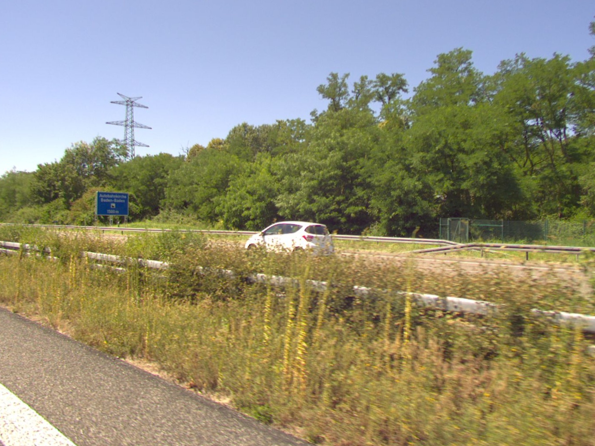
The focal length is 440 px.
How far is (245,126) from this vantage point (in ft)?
250

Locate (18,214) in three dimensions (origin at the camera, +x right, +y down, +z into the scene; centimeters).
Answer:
(-5066, -156, 7955)

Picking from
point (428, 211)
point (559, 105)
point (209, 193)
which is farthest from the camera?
point (209, 193)

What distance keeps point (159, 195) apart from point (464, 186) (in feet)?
160

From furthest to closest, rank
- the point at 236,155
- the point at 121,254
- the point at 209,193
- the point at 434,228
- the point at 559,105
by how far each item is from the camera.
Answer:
the point at 236,155 > the point at 209,193 > the point at 559,105 > the point at 434,228 > the point at 121,254

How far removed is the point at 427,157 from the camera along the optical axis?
1305 inches

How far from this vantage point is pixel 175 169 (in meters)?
66.3

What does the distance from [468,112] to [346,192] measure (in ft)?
36.2

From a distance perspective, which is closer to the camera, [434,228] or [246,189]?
[434,228]

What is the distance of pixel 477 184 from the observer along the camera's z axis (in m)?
33.0

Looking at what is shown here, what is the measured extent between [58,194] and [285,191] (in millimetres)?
48497

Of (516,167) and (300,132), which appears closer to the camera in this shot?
(516,167)

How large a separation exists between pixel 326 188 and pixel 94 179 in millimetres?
45175

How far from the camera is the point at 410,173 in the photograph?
111 feet

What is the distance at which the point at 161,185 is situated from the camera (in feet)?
216

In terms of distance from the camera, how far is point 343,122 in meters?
41.8

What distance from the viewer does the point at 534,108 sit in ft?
148

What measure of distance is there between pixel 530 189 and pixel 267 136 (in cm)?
4205

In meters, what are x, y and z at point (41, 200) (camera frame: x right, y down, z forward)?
(-42.53, -3.71, 72.79)

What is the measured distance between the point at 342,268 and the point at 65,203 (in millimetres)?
60869

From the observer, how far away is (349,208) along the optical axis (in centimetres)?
3614

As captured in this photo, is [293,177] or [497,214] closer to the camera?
[497,214]

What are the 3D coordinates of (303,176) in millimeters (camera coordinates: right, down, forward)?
(483, -3801, 37292)
